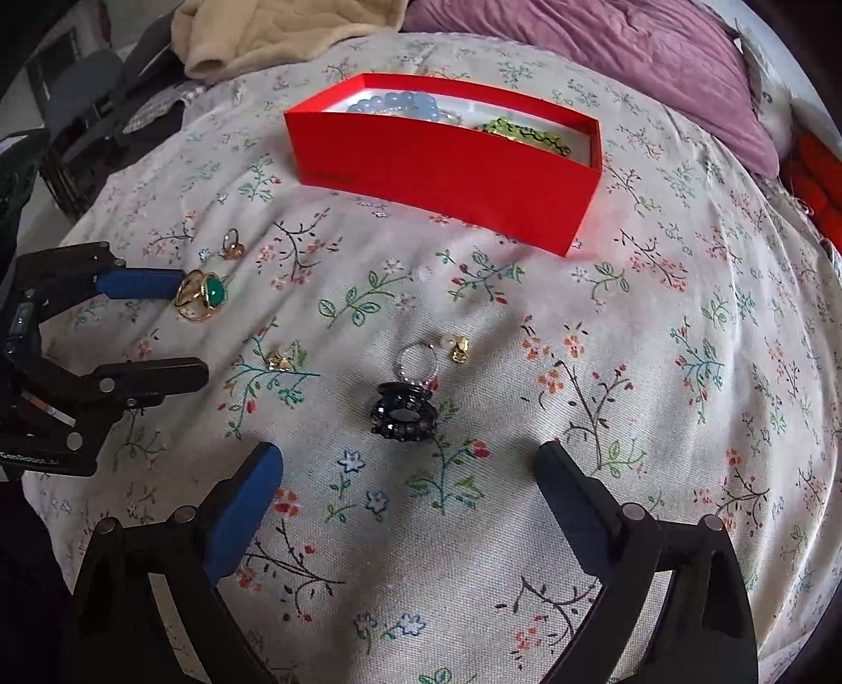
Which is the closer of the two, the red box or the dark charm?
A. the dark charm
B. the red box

A.

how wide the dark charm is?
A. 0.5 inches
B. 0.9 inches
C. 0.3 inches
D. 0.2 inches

B.

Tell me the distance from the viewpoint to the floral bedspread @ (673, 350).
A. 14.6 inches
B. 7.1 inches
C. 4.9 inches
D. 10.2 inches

C.

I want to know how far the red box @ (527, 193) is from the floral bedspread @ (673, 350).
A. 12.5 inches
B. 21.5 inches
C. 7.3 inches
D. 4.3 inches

D.

